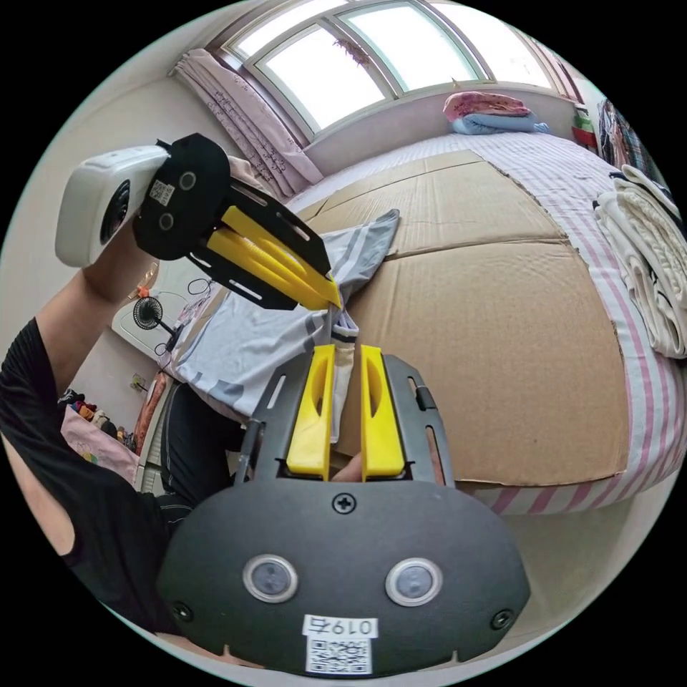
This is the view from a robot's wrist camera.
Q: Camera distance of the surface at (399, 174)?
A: about 85.8 cm
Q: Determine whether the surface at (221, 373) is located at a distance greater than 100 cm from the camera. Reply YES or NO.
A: NO
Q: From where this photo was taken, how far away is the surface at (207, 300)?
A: about 154.0 cm
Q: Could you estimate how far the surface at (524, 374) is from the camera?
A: about 18.3 cm
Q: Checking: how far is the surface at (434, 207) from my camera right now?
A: about 46.5 cm
